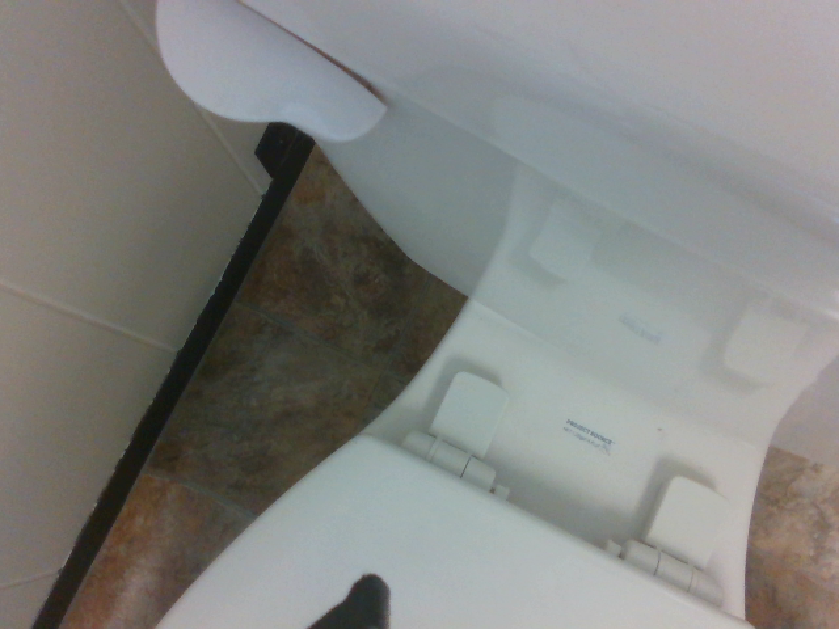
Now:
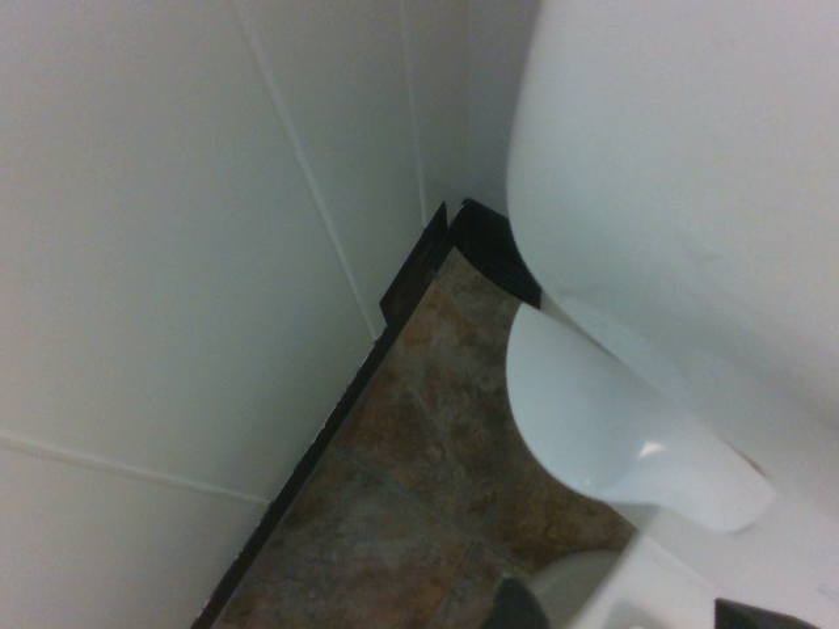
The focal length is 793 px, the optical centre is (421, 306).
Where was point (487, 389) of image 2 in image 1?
[383, 239]
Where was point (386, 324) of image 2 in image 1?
[270, 178]
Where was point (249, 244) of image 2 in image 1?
[70, 59]
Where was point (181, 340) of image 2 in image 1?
[16, 151]
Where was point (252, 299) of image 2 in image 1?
[91, 121]
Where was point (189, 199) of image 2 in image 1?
out of view
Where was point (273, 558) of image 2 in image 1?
[196, 410]
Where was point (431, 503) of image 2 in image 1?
[339, 346]
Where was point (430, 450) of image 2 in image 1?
[334, 298]
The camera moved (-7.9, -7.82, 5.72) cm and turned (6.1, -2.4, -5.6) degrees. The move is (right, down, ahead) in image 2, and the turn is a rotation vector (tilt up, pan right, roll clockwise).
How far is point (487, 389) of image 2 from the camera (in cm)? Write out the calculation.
Match in image 1: (383, 239)
Lens distortion: small
Corrected for the turn = (383, 239) rotated by (-6.1, 2.4, 5.6) degrees = (419, 322)
Disparity in x = 419 - 487 = -68 px
Pixels from centre = 419 - 421 = -2 px
Depth = (focal length · move right - pixels from centre · move ahead) / disparity = (793 · (-7.9) - (-2) · 5.72) / (-68) = (-6264.7 - (-11.44)) / (-68) = -6253.26 / (-68) = 92.0 cm
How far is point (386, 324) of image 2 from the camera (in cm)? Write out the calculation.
Match in image 1: (270, 178)
Lens distortion: small
Corrected for the turn = (270, 178) rotated by (-6.1, 2.4, 5.6) degrees = (315, 252)
Disparity in y = 252 - 324 = -72 px
Pixels from centre = 252 - 306 = -54 px
Depth = (focal length · move down - pixels from centre · move ahead) / disparity = (793 · (-7.82) - (-54) · 5.72) / (-72) = (-6201.26 - (-308.88)) / (-72) = -5892.38 / (-72) = 81.8 cm
